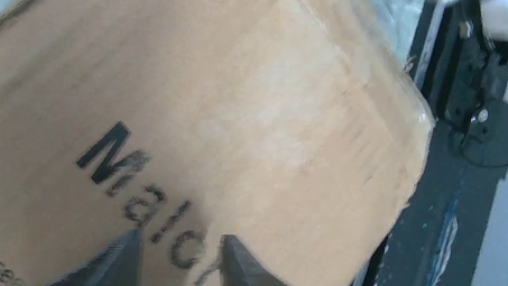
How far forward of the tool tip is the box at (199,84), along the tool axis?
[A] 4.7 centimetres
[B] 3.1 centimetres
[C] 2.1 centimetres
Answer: [A] 4.7 centimetres
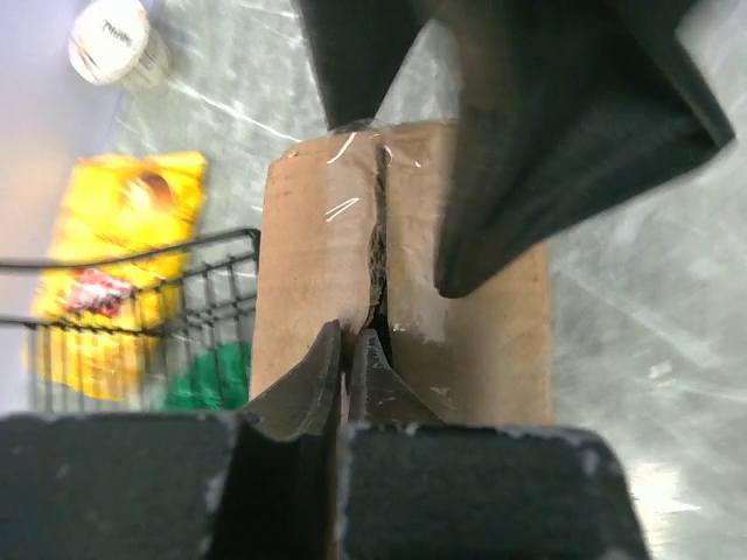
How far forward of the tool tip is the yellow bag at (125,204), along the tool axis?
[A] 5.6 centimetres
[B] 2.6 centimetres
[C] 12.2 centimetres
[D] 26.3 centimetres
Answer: [D] 26.3 centimetres
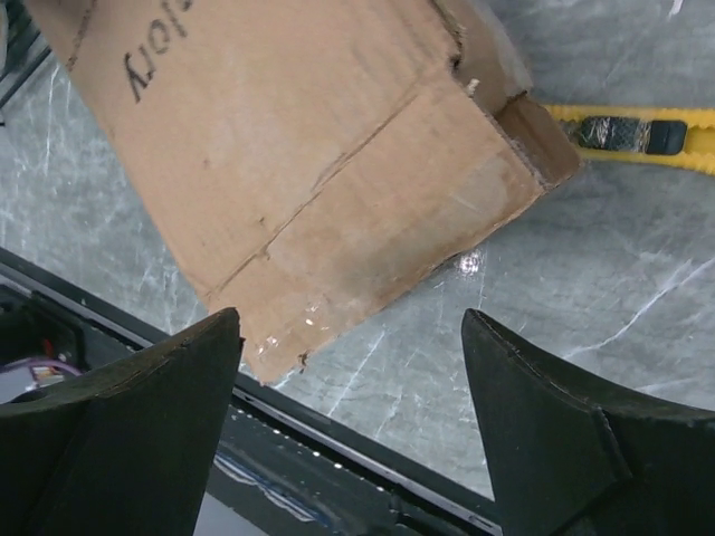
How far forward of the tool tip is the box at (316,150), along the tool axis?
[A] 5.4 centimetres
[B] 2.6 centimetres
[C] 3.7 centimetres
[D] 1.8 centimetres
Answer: [A] 5.4 centimetres
